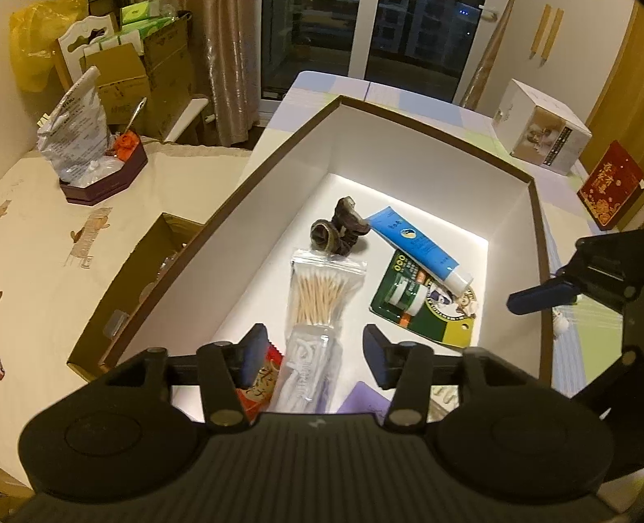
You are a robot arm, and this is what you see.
Compare the depth of the surface at (573,315) and the surface at (237,40). Which is farther?
the surface at (237,40)
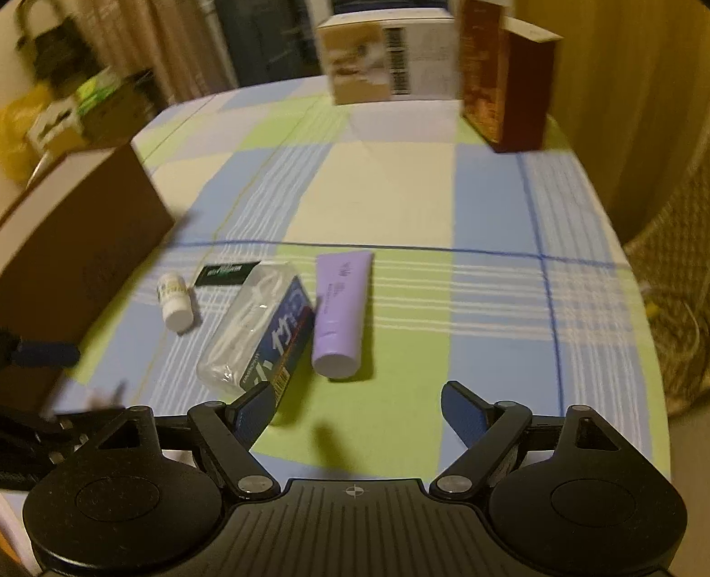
Compare the depth of the surface at (411,157) and the surface at (282,56). Which is farther?
the surface at (282,56)
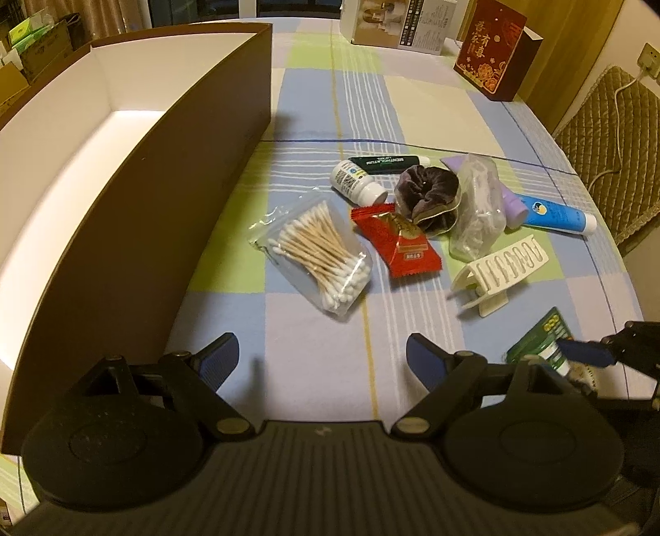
Compare the depth of the surface at (146,285) and the surface at (484,138). Which is farther?
the surface at (484,138)
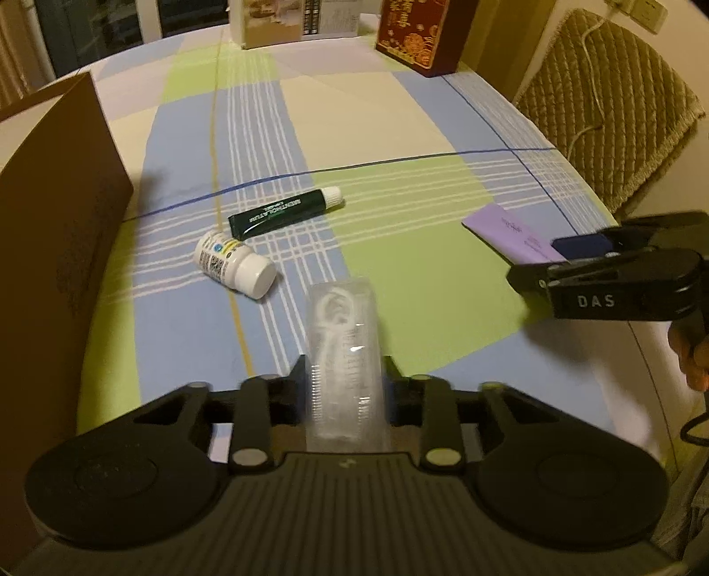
Compare the depth of the surface at (512,270) and the surface at (374,176). Which is farther?
the surface at (374,176)
